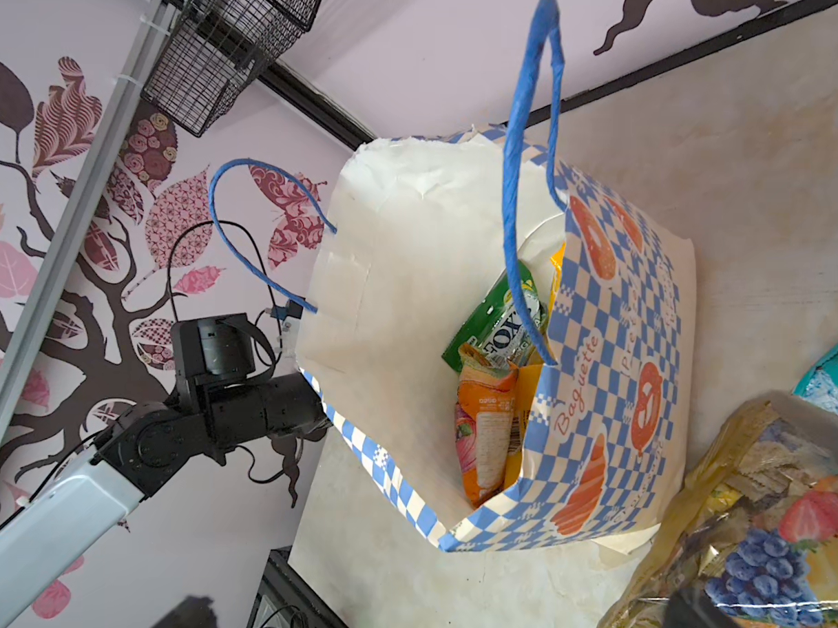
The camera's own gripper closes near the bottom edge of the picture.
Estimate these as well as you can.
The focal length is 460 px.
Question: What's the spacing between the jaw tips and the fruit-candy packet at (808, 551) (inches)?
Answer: Around 10 inches to the fruit-candy packet at (808, 551).

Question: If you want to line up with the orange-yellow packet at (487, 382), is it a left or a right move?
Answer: right

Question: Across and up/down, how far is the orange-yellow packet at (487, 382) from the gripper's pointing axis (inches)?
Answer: Shift 2 inches to the right and 5 inches down.

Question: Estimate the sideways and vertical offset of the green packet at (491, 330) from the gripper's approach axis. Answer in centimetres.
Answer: To center the green packet at (491, 330) on the tool axis, the gripper moves 5 centimetres to the right and 12 centimetres down.

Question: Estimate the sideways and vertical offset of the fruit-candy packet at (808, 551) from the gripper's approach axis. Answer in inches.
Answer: Aligning the claw with the fruit-candy packet at (808, 551) in the gripper's own frame takes 8 inches to the right and 5 inches down.

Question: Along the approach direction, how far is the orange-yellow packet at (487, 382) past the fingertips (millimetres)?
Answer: Looks like 317 millimetres.

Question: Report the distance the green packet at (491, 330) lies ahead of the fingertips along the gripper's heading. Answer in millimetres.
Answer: 415 millimetres more.

